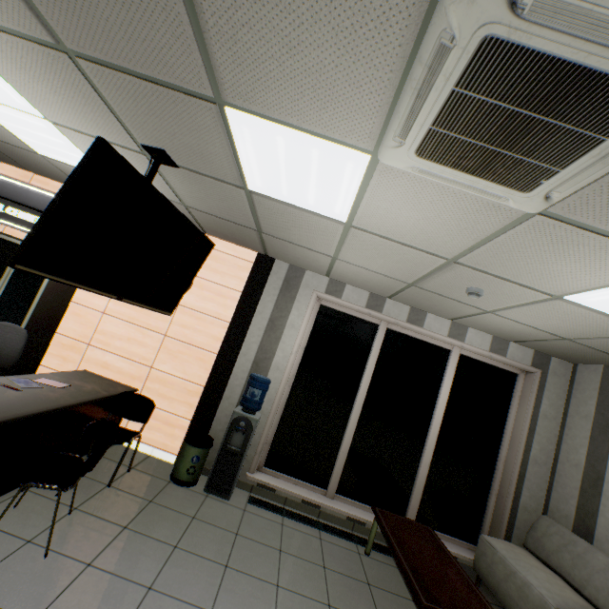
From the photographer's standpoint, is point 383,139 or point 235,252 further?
point 235,252

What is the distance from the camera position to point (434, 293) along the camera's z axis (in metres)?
3.79

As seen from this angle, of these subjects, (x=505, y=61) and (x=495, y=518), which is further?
(x=495, y=518)

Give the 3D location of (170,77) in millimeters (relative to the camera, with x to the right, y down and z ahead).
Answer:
(-783, -1329, 1783)

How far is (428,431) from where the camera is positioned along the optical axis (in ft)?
15.2

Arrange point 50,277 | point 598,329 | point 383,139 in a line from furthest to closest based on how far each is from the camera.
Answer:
point 598,329, point 50,277, point 383,139

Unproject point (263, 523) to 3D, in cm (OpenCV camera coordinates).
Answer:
(-49, 262, 364)

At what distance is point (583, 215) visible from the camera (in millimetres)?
1703

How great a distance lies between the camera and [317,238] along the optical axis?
3.38m

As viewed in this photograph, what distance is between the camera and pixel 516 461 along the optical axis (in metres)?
4.41

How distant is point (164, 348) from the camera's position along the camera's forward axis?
455 cm

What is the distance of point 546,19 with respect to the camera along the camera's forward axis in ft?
3.03

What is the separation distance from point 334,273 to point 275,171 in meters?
2.25

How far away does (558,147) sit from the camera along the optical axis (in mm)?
1308

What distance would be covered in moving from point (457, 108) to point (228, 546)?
13.0ft

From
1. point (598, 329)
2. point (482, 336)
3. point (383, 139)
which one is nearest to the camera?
point (383, 139)

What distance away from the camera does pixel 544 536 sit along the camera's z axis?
155 inches

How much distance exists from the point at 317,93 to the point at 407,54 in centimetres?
48

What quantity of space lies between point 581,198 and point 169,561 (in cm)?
394

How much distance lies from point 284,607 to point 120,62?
4.17m

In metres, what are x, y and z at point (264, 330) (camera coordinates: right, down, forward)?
(-0.61, 0.40, 4.63)

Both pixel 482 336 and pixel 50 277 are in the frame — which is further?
pixel 482 336

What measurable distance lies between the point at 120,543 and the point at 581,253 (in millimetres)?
4232
